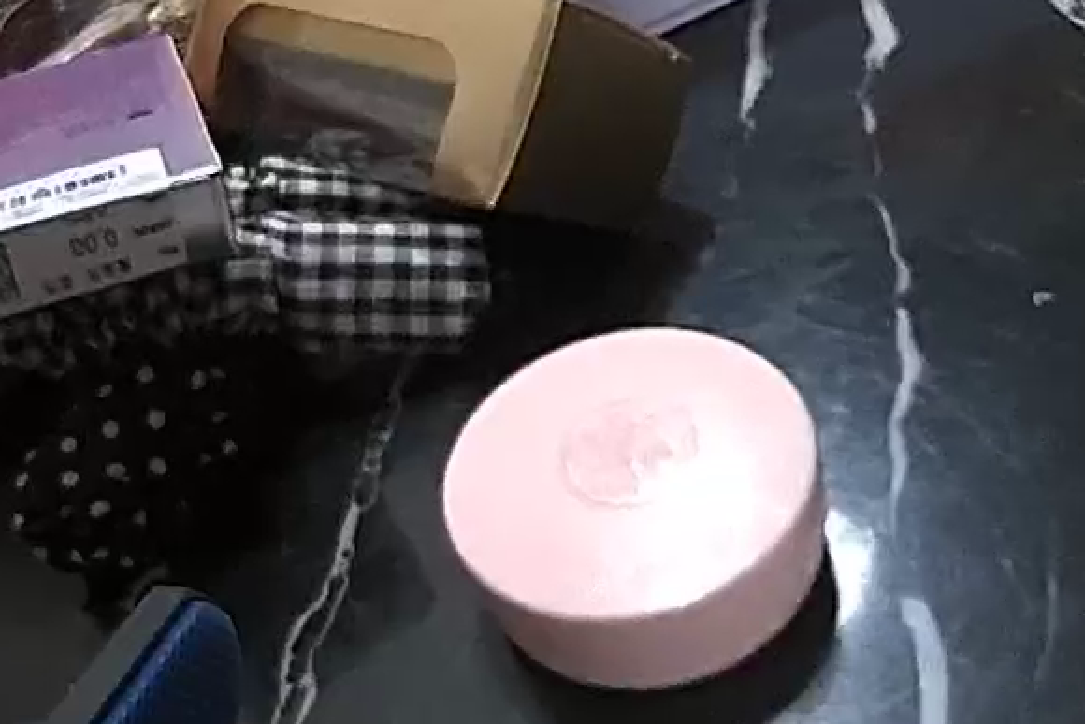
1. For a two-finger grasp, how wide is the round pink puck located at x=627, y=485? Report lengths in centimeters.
4.7 centimeters
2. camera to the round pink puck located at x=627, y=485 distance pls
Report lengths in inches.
5.7 inches
